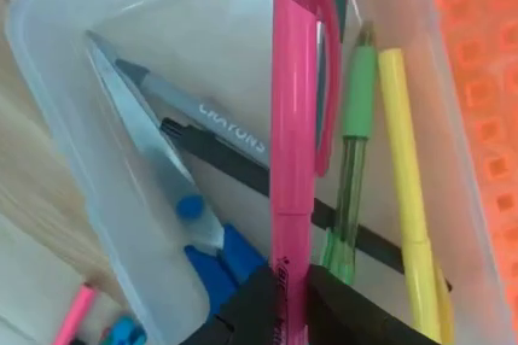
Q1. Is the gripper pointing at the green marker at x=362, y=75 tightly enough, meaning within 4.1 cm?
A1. no

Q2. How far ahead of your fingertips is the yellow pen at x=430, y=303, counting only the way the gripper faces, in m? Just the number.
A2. 0.04

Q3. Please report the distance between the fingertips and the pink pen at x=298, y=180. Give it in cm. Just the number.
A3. 3

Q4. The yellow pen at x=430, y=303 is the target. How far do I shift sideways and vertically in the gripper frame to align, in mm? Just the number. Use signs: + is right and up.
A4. 63, -35

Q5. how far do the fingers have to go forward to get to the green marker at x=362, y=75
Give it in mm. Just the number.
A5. 61

